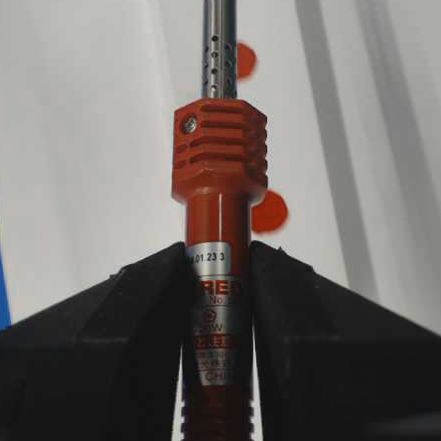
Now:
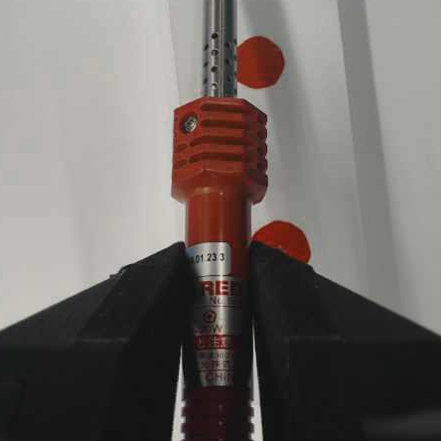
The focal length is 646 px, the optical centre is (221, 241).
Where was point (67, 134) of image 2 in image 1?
[86, 134]
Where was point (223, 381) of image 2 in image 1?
moved
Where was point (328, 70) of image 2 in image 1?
[295, 66]
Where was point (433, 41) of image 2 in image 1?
[384, 43]
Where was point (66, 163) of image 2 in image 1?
[86, 157]
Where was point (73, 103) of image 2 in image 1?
[91, 109]
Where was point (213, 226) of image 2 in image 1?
moved
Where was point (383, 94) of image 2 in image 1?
[345, 88]
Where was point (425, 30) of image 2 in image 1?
[376, 34]
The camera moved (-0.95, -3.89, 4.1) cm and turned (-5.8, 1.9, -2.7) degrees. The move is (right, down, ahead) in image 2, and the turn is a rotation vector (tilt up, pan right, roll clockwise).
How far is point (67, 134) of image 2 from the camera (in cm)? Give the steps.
Match in image 1: (86, 134)
Lens distortion: small
With the camera's turn undone = (86, 134) rotated by (5.8, -1.9, 2.7) degrees = (67, 57)
Shift in y = 57 - 134 = -77 px
Pixels from centre = 57 - 241 = -184 px
Depth = (focal length * move down - pixels from centre * move ahead) / shift = (646 * (-3.89) - (-184) * 4.1) / (-77) = (-2512.94 - (-754.4)) / (-77) = -1758.54 / (-77) = 22.8 cm
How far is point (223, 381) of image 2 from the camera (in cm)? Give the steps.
Match in image 1: it moved, so can't triangulate
Estimated depth: about 13.9 cm
